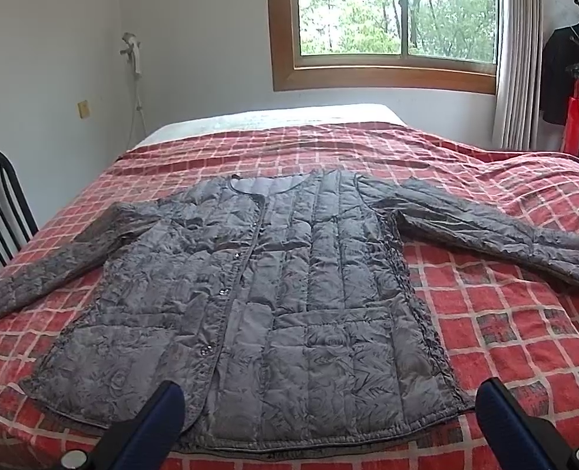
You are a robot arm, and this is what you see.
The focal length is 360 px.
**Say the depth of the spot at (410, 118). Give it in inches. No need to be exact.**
about 87 inches

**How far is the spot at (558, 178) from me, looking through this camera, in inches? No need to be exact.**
about 24 inches

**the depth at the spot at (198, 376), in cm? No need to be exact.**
about 30 centimeters

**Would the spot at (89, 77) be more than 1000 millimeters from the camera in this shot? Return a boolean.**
true

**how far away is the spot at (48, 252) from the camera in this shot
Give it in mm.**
about 645 millimeters

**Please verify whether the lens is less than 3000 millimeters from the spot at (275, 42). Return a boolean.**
true

